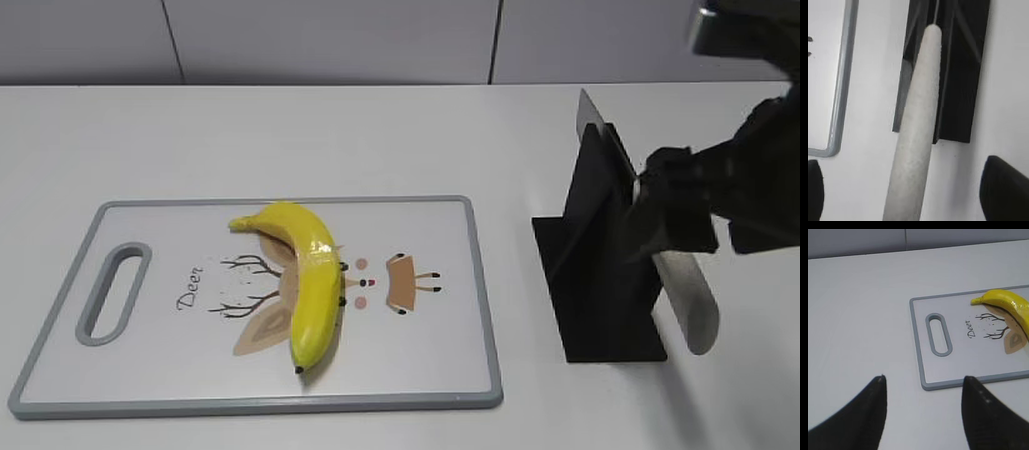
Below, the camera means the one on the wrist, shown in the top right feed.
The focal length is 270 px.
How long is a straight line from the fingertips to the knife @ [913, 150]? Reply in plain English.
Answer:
The knife @ [913, 150] is located 0.7 inches from the end effector's fingertips.
